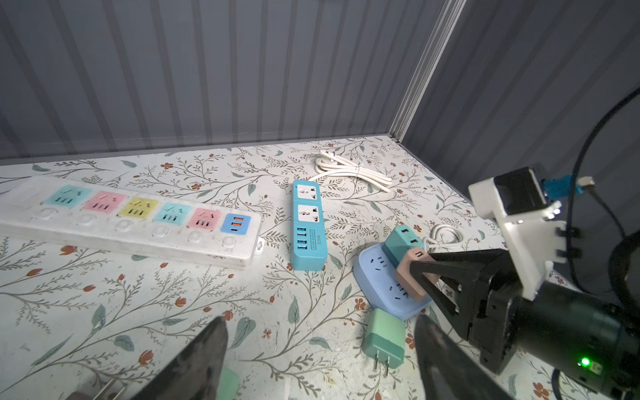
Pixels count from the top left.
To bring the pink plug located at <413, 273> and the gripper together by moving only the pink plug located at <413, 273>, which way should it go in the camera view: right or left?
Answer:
left
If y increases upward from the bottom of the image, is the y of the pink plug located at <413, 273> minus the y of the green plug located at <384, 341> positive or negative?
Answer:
positive
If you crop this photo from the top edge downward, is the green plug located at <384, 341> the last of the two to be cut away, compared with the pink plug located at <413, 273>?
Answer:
yes
